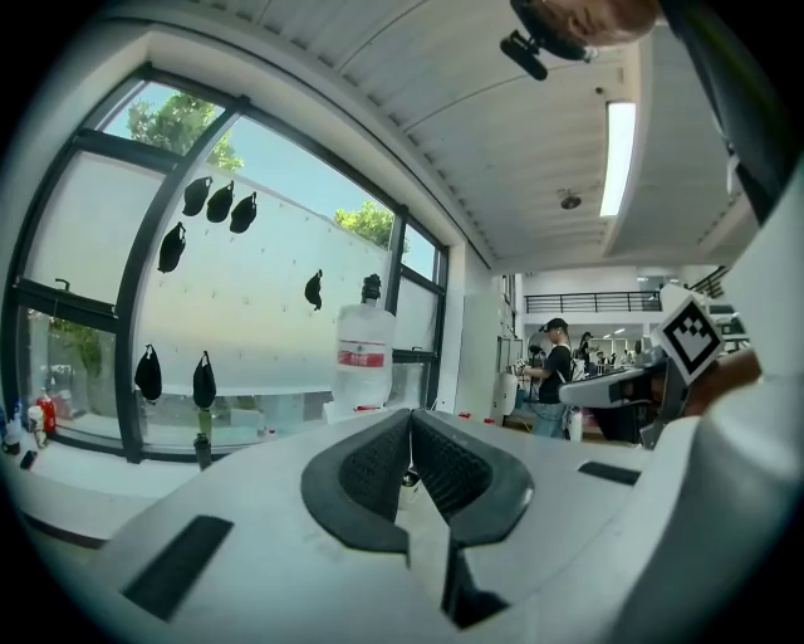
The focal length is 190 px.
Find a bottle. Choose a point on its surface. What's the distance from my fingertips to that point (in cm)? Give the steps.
Where the fingertips would meet: pixel (419, 407), depth ≈ 11.0 cm
Bottle: pixel (361, 388), depth ≈ 73.1 cm
Ahead = object depth - fingertip depth = 73.1 - 11.0 = 62.1 cm
Right of the fingertips ≈ -19.1 cm
Down from the fingertips ≈ 22.2 cm
Distance = √(ahead² + right² + down²) = √(62.1² + (-19.1)² + 22.2²) = 68.7 cm
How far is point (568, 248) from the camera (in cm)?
241.2
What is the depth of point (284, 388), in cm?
103.6
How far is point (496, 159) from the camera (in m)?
1.343
